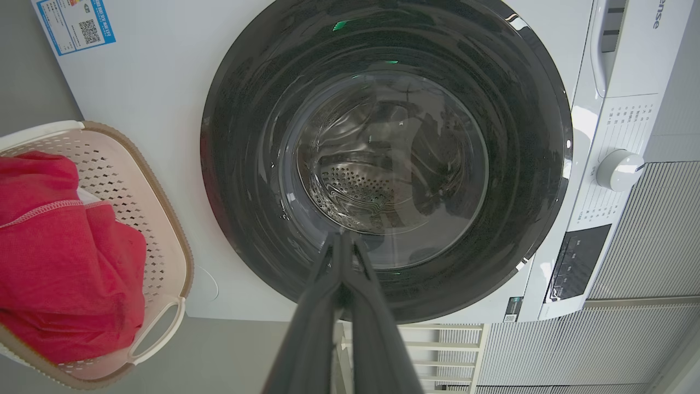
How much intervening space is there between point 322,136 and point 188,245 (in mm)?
276

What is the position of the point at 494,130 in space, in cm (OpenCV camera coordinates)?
(17.2, -7.2, 31.7)

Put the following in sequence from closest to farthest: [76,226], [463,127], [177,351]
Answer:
[76,226] < [463,127] < [177,351]

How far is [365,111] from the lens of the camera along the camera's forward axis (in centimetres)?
36.0

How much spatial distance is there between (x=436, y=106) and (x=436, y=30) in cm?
9.4

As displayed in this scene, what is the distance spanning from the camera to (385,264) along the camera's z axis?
17.09 inches

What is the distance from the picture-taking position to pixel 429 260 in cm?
40.7

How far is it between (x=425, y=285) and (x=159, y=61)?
469mm

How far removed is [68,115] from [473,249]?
0.603 meters

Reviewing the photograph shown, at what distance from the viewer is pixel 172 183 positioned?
15.77 inches

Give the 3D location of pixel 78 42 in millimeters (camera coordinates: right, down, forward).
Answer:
(-350, -192, 324)

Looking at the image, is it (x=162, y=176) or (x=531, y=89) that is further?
(x=162, y=176)

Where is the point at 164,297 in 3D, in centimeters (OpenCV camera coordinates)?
(-27.8, 16.1, 39.7)

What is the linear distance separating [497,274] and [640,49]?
30.9 cm

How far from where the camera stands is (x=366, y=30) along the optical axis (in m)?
0.272

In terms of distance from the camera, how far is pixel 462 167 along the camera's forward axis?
36.7 centimetres

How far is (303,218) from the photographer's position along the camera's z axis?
42.6 cm

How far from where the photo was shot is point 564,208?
36.1 centimetres

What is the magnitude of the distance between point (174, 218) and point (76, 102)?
0.217 m

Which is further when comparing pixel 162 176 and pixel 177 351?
pixel 177 351

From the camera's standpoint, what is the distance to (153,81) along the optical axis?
338 mm

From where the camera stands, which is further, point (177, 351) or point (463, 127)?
point (177, 351)

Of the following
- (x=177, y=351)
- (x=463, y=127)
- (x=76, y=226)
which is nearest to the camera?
(x=76, y=226)
